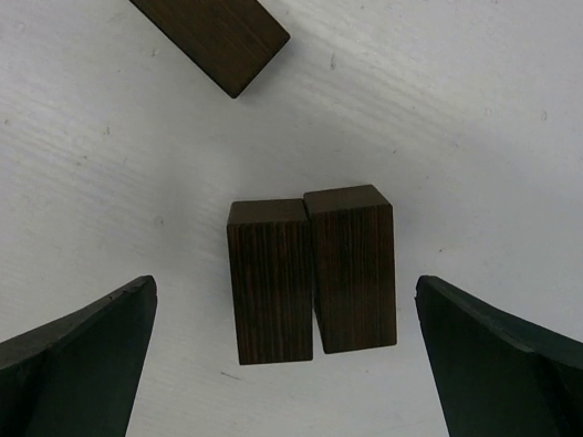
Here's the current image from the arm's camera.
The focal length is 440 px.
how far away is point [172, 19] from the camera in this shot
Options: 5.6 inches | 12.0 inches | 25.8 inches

5.6 inches

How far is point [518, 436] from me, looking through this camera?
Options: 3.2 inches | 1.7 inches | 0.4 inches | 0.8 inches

3.2 inches

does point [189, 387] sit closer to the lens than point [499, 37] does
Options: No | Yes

No

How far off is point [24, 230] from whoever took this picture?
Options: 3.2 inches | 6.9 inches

6.9 inches

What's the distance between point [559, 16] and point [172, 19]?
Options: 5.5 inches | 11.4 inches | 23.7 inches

5.5 inches

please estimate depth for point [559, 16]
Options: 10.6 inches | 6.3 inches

6.3 inches

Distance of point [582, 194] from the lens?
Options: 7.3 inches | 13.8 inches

7.3 inches

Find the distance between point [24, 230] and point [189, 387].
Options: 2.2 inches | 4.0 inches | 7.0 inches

4.0 inches

